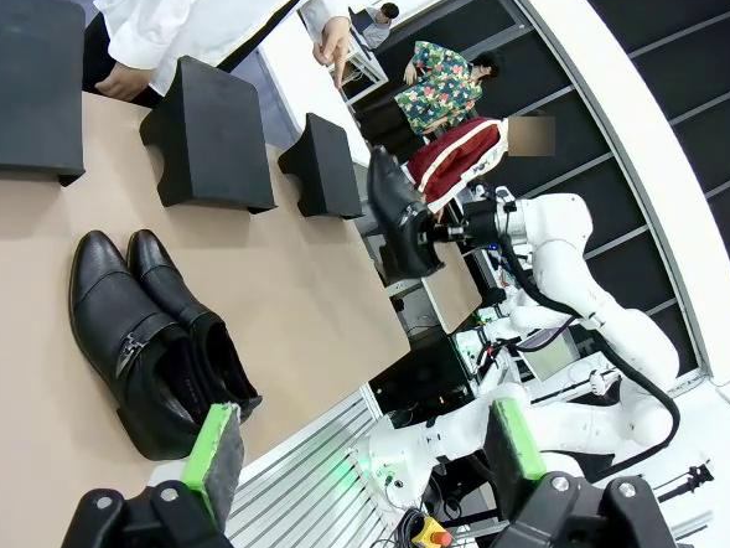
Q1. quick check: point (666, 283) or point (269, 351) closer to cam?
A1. point (269, 351)

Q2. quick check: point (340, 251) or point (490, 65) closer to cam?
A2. point (340, 251)

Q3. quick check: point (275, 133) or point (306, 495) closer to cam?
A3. point (306, 495)

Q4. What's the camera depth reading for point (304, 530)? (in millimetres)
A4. 744 mm

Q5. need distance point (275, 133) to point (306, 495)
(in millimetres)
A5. 982 mm

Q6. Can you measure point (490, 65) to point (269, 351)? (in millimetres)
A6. 3003 mm

